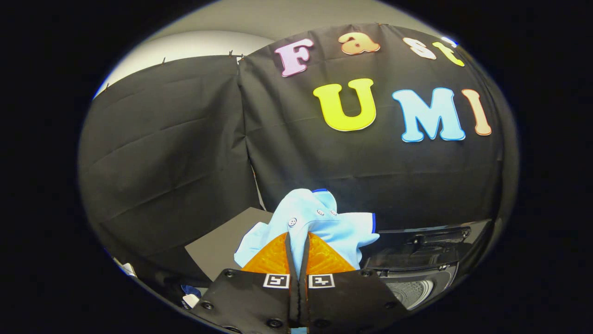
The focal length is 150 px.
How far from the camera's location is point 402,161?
24.53 inches

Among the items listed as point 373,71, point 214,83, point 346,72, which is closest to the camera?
point 373,71

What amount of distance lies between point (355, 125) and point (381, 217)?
0.612 meters

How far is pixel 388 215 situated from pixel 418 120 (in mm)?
615

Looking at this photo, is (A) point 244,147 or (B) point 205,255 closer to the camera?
(B) point 205,255

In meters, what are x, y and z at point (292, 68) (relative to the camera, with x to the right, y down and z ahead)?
(-0.049, -0.730, 0.705)

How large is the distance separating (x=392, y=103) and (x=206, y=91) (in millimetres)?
1052

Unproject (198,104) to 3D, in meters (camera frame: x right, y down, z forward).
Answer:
(-0.604, -0.466, 0.650)

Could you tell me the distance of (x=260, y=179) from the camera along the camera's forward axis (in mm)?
954

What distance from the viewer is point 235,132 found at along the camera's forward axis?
33.11 inches

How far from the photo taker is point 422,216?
620 millimetres

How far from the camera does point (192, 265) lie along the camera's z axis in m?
0.605

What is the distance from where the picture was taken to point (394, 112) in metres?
0.564

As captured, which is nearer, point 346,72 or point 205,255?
point 205,255

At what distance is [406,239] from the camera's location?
0.810 feet

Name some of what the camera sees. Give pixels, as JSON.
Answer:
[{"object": "washing machine", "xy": [417, 282]}]

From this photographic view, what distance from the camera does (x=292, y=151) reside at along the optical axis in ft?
2.852

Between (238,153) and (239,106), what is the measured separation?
0.362 metres
